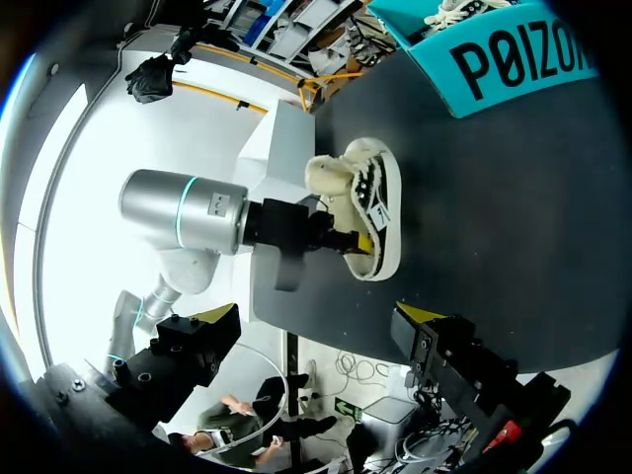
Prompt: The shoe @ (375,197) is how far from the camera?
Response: Measured from the camera, the shoe @ (375,197) is 29.3 cm away.

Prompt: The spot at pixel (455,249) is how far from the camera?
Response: Measured from the camera, the spot at pixel (455,249) is 23.8 cm away.

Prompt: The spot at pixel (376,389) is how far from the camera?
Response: Measured from the camera, the spot at pixel (376,389) is 99.9 cm away.

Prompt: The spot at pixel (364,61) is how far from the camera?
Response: Measured from the camera, the spot at pixel (364,61) is 128.6 cm away.

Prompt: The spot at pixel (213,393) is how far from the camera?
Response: Measured from the camera, the spot at pixel (213,393) is 122.3 cm away.

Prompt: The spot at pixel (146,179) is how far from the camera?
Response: Measured from the camera, the spot at pixel (146,179) is 19.7 cm away.

